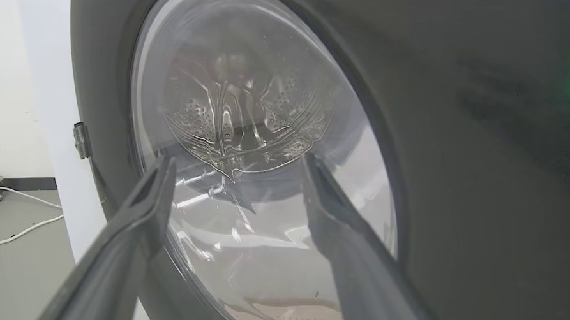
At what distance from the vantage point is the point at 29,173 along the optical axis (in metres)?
0.986

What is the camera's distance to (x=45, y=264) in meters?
0.744

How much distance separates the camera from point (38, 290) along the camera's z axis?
67.7cm

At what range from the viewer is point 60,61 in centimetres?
35.3

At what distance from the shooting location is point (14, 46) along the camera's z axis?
2.619 feet

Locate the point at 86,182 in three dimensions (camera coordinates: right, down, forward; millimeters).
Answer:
(-294, 35, 432)

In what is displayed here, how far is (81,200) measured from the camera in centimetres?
44.5

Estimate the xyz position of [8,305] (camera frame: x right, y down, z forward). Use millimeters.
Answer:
(-623, 333, 633)

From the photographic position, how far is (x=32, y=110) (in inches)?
34.94

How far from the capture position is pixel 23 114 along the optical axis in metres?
0.893

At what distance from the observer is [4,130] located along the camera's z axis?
901mm
